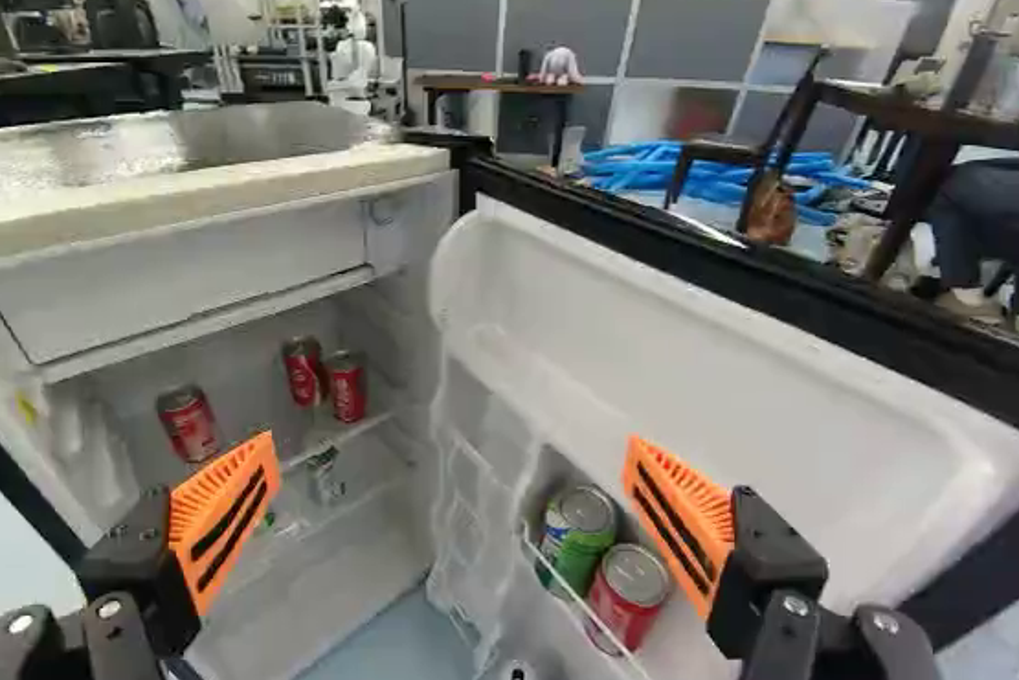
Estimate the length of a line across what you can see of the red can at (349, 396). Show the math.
Physical span ≈ 11.3 cm
Endpoints: (343, 351), (353, 422)
Span in the image = √((353 - 343)² + (422 - 351)²) = 72 px
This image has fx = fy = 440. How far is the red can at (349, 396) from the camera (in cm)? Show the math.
Distance = focal length × physical span / span in the image = 440 × 11.3 / 72 = 69.1 cm
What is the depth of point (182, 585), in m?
0.116
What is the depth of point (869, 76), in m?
2.946
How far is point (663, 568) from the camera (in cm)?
36.7
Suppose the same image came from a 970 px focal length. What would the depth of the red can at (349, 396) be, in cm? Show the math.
Distance = focal length × physical span / span in the image = 970 × 11.3 / 72 = 152.2 cm
